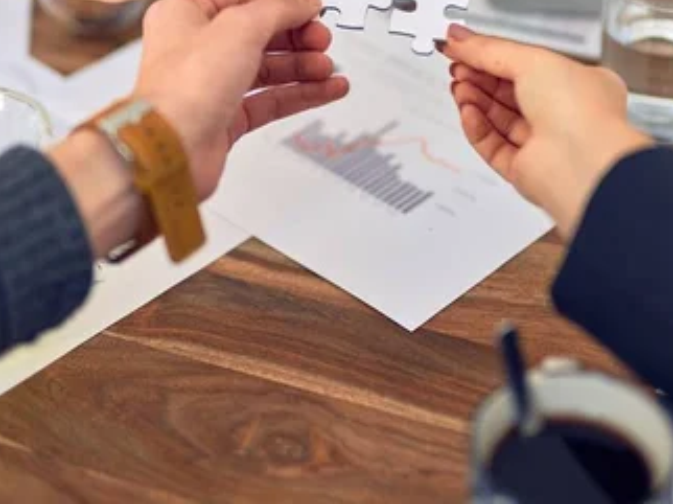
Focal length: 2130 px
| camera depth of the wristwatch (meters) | 0.97 |
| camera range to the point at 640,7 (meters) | 1.17 |
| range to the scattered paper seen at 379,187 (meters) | 1.15 |
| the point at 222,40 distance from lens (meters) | 1.03 |
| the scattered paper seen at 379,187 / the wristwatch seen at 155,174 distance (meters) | 0.21 |
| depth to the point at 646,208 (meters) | 0.94 |
